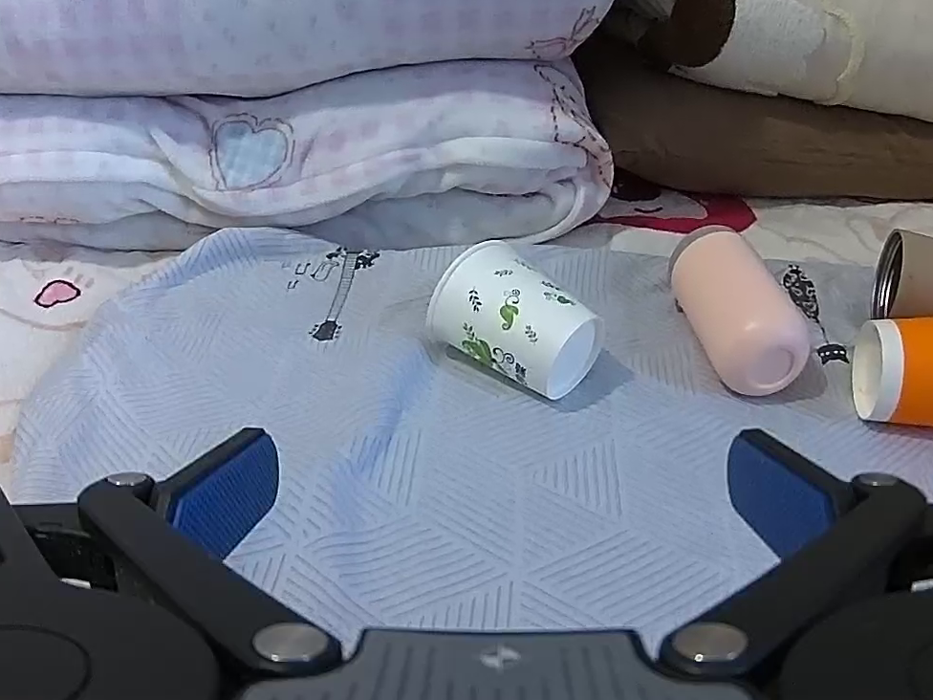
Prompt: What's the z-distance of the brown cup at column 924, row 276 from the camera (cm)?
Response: 40.1 centimeters, roughly.

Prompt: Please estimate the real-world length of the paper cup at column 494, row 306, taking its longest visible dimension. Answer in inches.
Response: Approximately 3.7 inches.

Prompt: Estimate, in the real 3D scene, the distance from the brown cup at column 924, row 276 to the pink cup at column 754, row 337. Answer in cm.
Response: My estimate is 14.4 centimeters.

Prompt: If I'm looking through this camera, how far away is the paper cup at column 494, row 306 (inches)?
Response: Close to 14.7 inches.

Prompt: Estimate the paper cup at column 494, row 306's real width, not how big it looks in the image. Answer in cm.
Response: roughly 6.0 centimeters

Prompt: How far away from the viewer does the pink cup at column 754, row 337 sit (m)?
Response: I'd estimate 0.369 meters.

